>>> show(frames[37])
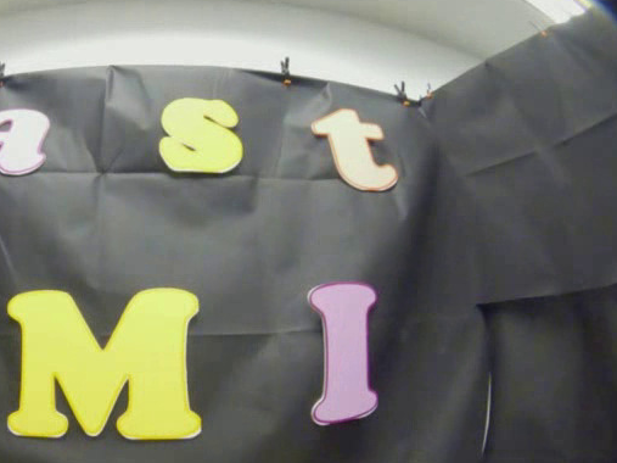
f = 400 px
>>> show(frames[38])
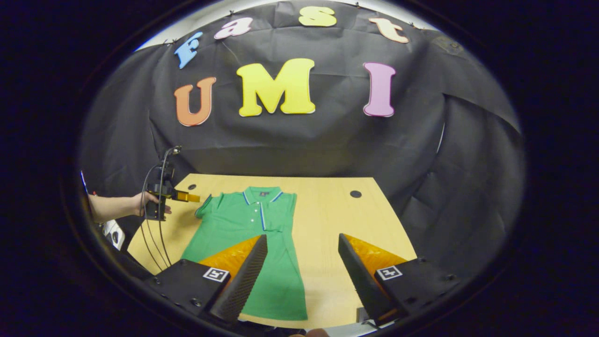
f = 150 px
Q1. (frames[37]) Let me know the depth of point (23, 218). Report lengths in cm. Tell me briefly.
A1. Somewhere near 58.7 centimetres.

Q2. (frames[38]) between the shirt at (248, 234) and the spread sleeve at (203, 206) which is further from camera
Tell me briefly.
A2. The spread sleeve, I'd say.

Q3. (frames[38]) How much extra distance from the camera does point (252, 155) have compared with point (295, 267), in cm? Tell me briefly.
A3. The gap is 39.8 centimetres.

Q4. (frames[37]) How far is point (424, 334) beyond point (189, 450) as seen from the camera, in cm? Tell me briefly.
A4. Estimated 31.7 centimetres.

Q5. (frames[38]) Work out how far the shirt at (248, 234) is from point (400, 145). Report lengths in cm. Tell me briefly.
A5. Around 81.6 centimetres.

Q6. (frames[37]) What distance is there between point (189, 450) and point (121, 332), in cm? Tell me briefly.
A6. Somewhere around 26.7 centimetres.

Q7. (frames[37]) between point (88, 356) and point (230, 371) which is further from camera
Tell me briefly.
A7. Farther: point (230, 371)

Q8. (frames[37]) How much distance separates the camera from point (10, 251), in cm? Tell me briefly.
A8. About 55.3 centimetres from the camera.

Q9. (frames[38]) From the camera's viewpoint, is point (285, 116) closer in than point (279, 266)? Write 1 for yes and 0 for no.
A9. 0

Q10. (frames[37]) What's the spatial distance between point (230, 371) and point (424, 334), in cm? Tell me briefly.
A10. 47.0 centimetres or so.

